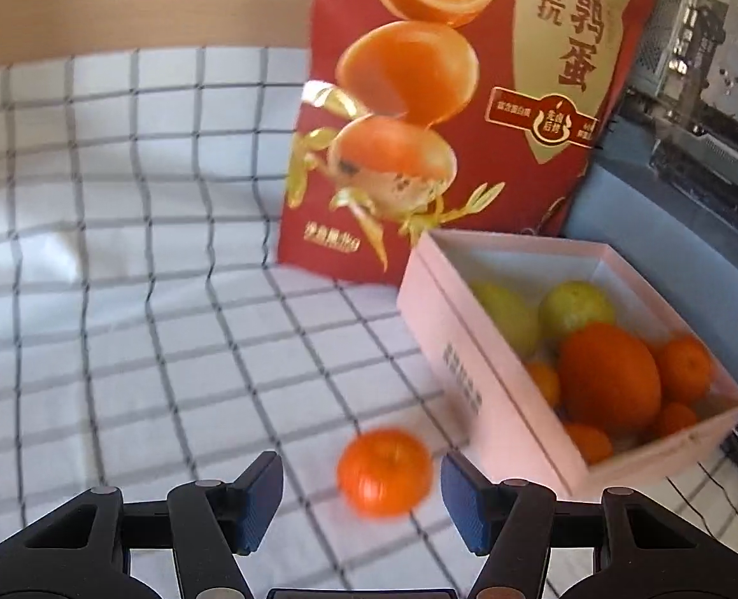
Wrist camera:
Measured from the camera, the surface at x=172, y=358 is 273 mm away.
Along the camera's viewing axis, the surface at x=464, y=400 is 276 mm out.
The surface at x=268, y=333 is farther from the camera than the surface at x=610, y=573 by 250 mm.
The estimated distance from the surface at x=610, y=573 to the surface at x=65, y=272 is 303 mm.
